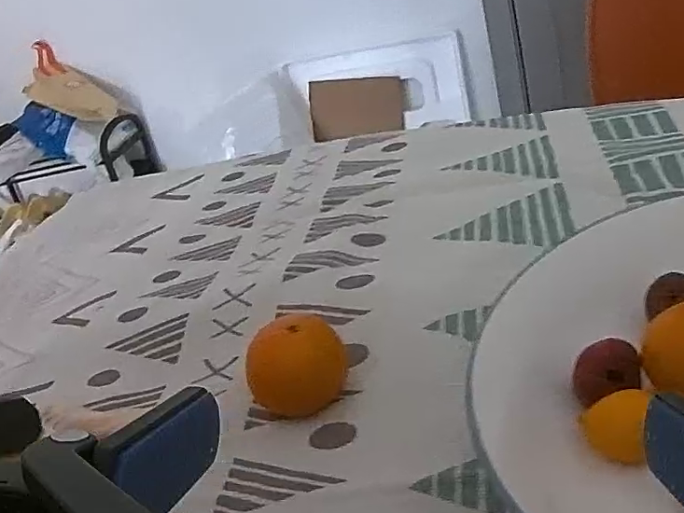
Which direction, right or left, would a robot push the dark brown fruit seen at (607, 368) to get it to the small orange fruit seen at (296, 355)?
Left

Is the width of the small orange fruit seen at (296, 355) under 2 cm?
No

